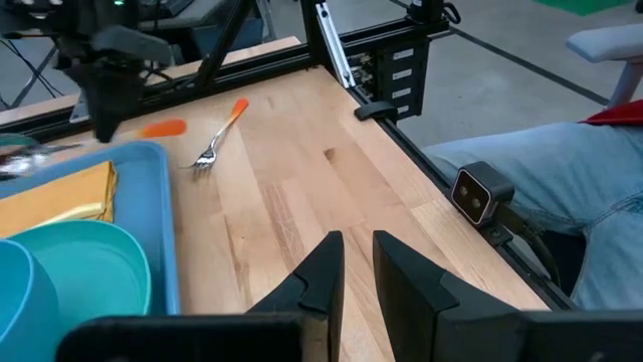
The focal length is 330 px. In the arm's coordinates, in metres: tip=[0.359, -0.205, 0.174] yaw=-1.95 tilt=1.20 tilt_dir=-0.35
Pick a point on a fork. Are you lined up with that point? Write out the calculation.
Fork: at (216, 142)
Spot straight below the gripper: below the image
Offset right in the image ≈ -0.180 m
Offset up in the image ≈ 0.322 m
Image right, in the arm's axes = (cos(yaw), sin(yaw)) = (cos(-1.95), sin(-1.95)) = (-0.370, -0.929)
Image up, in the arm's axes = (-sin(yaw), cos(yaw)) = (0.929, -0.370)
Move = offset right × image right + offset up × image up = -0.180 × (-0.370, -0.929) + 0.322 × (0.929, -0.370) = (0.366, 0.048) m
Goal = tip + move = (0.359, -0.205) + (0.366, 0.048) = (0.725, -0.157) m
Length of the move = √(0.366² + 0.048²) = 0.369 m
Lined up (within 0.02 m)? 0.369 ≥ 0.02, so no
